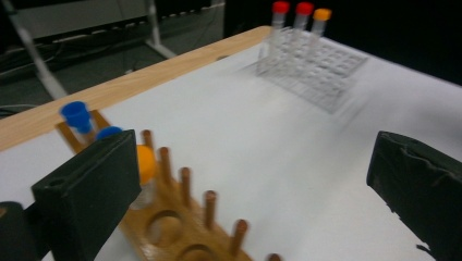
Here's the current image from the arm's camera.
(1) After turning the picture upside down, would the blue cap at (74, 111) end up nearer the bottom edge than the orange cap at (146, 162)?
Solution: yes
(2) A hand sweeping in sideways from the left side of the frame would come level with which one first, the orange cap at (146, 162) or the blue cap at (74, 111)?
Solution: the blue cap
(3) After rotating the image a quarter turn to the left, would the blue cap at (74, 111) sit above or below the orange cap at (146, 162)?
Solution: below
